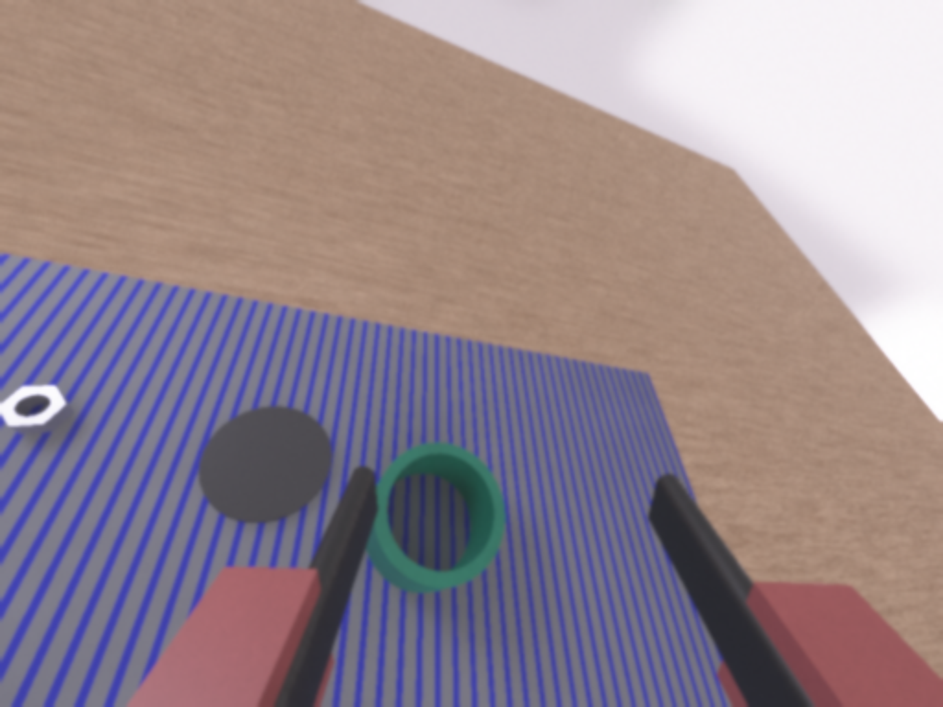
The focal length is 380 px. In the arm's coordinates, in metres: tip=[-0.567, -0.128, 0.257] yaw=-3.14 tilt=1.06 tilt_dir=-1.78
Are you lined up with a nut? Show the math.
Nut: at (32, 400)
Spot straight below the gripper: (374, 579)
Offset right in the picture ≈ -0.235 m
Offset up in the picture ≈ 0.085 m
Picture right, in the arm's axes = (cos(yaw), sin(yaw)) = (cos(-3.14), sin(-3.14)) = (-1.000, -0.002)
Picture up, in the arm's axes = (-sin(yaw), cos(yaw)) = (0.002, -1.000)
Move = offset right × picture right + offset up × picture up = -0.235 × (-1.000, -0.002) + 0.085 × (0.002, -1.000) = (0.235, -0.085) m
Goal = tip + move = (-0.567, -0.128) + (0.235, -0.085) = (-0.332, -0.213) m
Distance to move = √(0.235² + (-0.085)²) = 0.250 m
Lined up (within 0.02 m)? 0.250 ≥ 0.02, so no
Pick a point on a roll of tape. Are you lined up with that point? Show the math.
Roll of tape: at (477, 505)
Spot straight below the gripper: (374, 579)
Offset right in the picture ≈ 0.067 m
Offset up in the picture ≈ 0.052 m
Picture right, in the arm's axes = (cos(yaw), sin(yaw)) = (cos(-3.14), sin(-3.14)) = (-1.000, -0.002)
Picture up, in the arm's axes = (-sin(yaw), cos(yaw)) = (0.002, -1.000)
Move = offset right × picture right + offset up × picture up = 0.067 × (-1.000, -0.002) + 0.052 × (0.002, -1.000) = (-0.067, -0.052) m
Goal = tip + move = (-0.567, -0.128) + (-0.067, -0.052) = (-0.634, -0.180) m
Distance to move = √((-0.067)² + (-0.052)²) = 0.085 m
Lined up (within 0.02 m)? 0.085 ≥ 0.02, so no
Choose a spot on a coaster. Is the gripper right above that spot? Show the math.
Coaster: at (266, 464)
Spot straight below the gripper: (374, 579)
Offset right in the picture ≈ -0.090 m
Offset up in the picture ≈ 0.066 m
Picture right, in the arm's axes = (cos(yaw), sin(yaw)) = (cos(-3.14), sin(-3.14)) = (-1.000, -0.002)
Picture up, in the arm's axes = (-sin(yaw), cos(yaw)) = (0.002, -1.000)
Move = offset right × picture right + offset up × picture up = -0.090 × (-1.000, -0.002) + 0.066 × (0.002, -1.000) = (0.090, -0.066) m
Goal = tip + move = (-0.567, -0.128) + (0.090, -0.066) = (-0.477, -0.194) m
Distance to move = √(0.090² + (-0.066)²) = 0.112 m
Lined up (within 0.02 m)? 0.112 ≥ 0.02, so no
